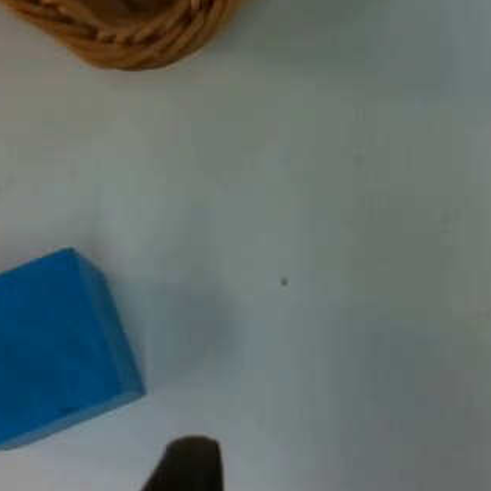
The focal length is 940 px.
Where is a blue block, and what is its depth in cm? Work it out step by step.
Location: (33, 344)
Opposite edges: (4, 273), (60, 428)
Span in the image = sqrt((60 - 4)^2 + (428 - 273)^2) = 165 px
Actual span: about 5.2 cm
Depth = focal length * actual span / span in the image = 940 * 5.2 / 165 = 29.6 cm
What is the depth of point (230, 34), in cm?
36.2
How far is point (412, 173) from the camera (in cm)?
35.0
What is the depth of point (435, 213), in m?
0.35
